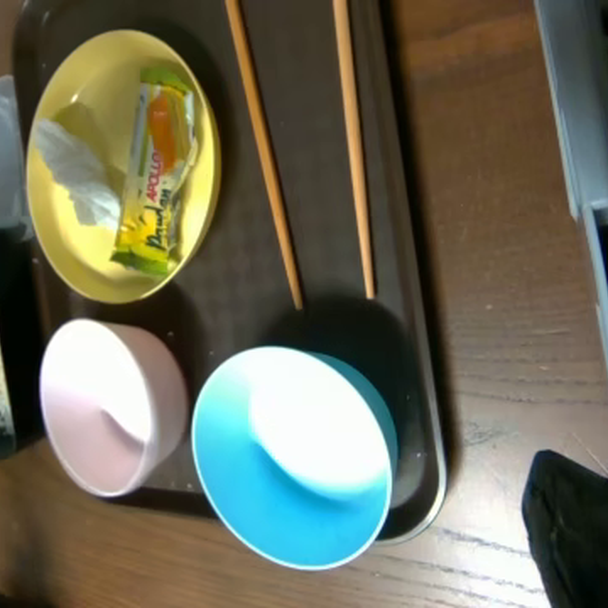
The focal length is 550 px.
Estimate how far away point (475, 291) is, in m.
0.272
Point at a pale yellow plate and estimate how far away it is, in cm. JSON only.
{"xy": [92, 90], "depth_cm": 39.9}
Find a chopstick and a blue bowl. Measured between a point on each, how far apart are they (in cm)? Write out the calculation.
Chopstick: pixel (279, 201), depth ≈ 32.5 cm
Blue bowl: pixel (306, 529), depth ≈ 31.1 cm
Difference across the image ≈ 18.9 cm
Depth difference = 32.5 − 31.1 = 1.4 cm
Total distance = √(difference across the image² + depth difference²) = √(18.9² + 1.4²) = 19.0 cm
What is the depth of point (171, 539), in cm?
40.5
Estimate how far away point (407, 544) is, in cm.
30.4
